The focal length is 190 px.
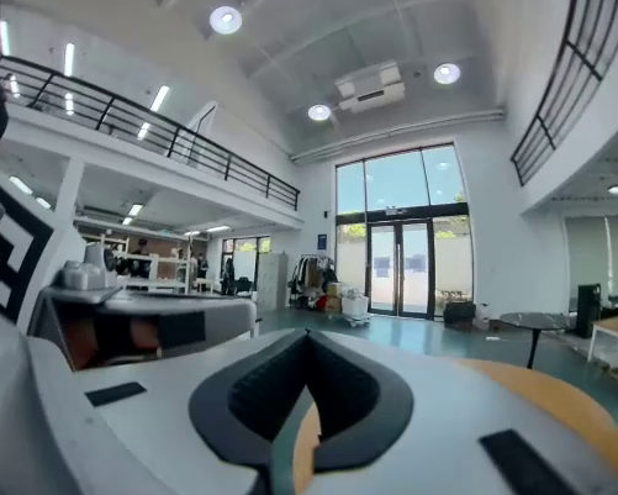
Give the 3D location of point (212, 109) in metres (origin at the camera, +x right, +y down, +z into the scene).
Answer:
(-2.373, -3.381, 3.616)

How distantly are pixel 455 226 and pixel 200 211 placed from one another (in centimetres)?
618.7

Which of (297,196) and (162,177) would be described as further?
(297,196)

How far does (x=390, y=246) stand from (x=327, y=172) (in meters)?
2.800

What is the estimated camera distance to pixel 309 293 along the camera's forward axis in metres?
4.730

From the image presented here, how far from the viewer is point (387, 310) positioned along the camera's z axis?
13.595ft

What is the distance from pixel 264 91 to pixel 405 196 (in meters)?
4.526

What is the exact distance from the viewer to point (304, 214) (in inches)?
216.90

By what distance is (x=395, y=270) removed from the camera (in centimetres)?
417.3

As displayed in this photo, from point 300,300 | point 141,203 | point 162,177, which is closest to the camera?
point 162,177

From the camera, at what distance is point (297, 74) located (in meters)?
3.445

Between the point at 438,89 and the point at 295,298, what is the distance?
6601mm

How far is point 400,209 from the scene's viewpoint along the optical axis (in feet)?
13.797

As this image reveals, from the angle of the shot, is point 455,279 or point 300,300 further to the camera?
point 300,300

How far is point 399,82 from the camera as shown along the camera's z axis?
9.332ft

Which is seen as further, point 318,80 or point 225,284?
point 225,284

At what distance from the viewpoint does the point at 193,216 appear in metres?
4.865

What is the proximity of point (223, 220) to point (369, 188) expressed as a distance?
457.6cm

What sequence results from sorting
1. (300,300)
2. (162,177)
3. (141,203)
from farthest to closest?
1. (300,300)
2. (141,203)
3. (162,177)

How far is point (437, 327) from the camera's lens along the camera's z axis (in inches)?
120.74

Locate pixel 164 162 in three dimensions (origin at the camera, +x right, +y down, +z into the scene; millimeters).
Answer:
(-2223, -1296, 2280)

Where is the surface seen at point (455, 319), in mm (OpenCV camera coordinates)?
(2851, 1413, 2951)

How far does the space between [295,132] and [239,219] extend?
3248 millimetres
